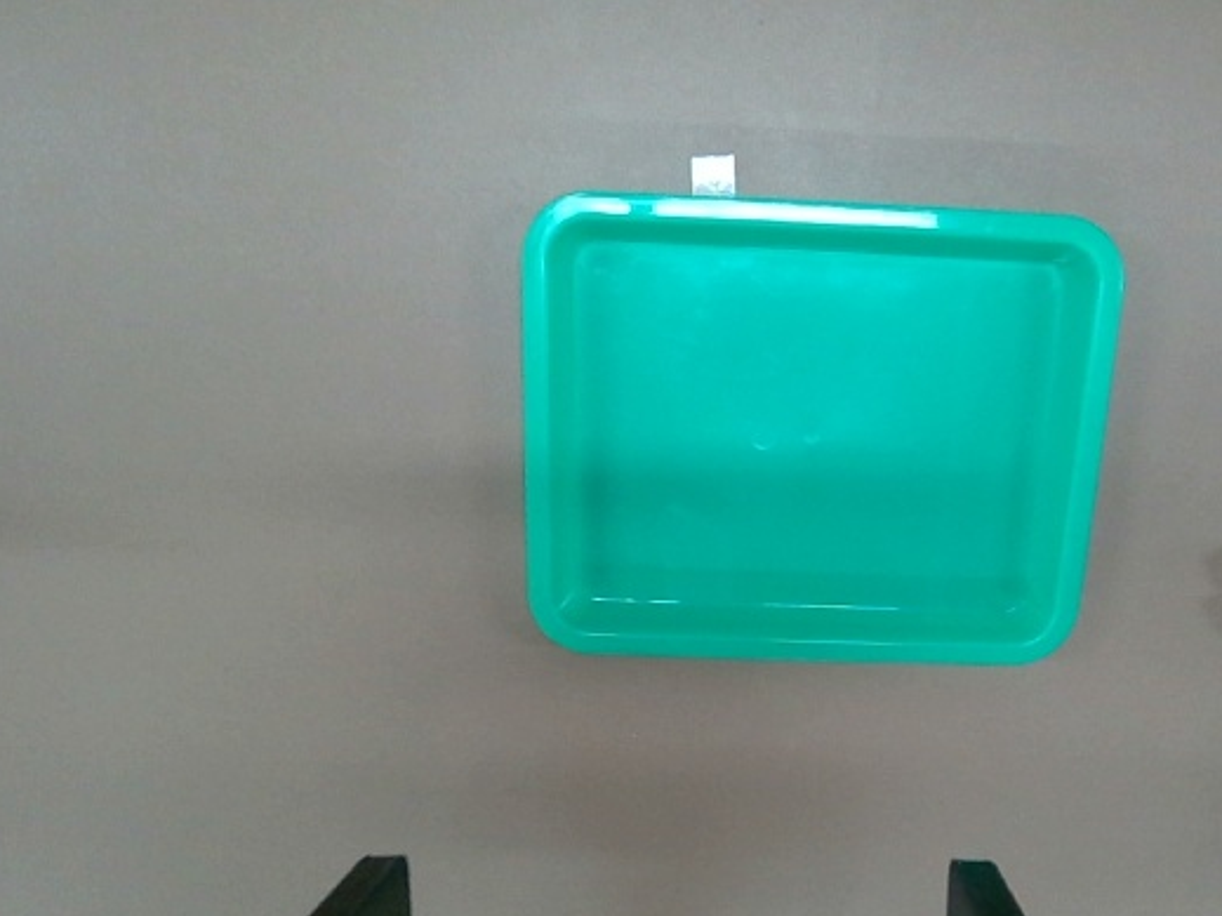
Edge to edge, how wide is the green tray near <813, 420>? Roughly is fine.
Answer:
33 centimeters.
